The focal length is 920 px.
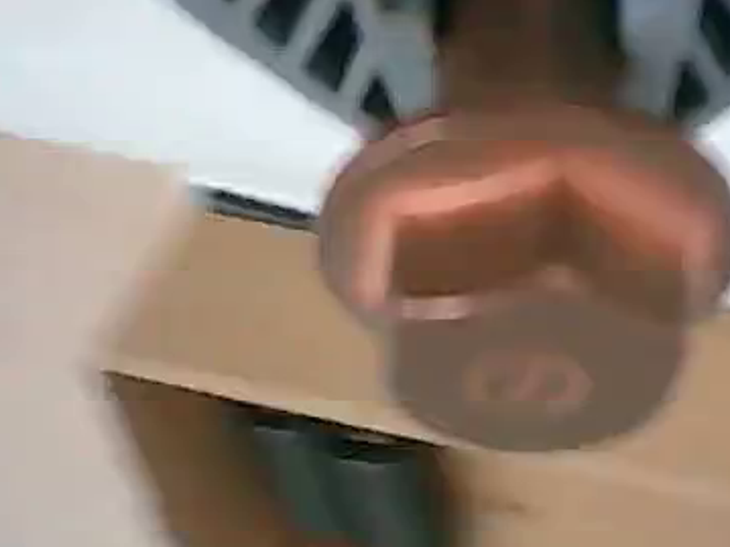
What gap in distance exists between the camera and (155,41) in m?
0.372

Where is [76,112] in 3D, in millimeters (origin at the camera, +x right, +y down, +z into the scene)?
(-120, -67, 380)

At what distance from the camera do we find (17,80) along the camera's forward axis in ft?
1.226

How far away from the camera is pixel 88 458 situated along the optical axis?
0.293 m

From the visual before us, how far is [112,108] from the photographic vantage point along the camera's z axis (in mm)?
379

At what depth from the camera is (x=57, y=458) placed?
0.289m

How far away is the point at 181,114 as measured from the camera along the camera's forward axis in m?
0.379

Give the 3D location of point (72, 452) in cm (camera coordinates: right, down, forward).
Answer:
(-9.5, 5.8, 29.1)

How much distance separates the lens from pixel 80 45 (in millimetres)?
373

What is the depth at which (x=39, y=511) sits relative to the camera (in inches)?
11.25
